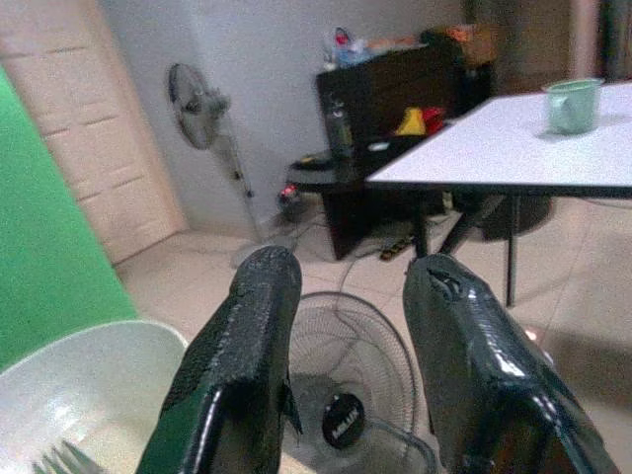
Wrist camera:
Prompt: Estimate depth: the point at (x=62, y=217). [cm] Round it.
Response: 35

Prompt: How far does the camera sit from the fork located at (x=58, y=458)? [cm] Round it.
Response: 26

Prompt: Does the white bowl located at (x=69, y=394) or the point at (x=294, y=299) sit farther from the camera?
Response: white bowl located at (x=69, y=394)

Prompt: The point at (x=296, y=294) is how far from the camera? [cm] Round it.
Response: 9

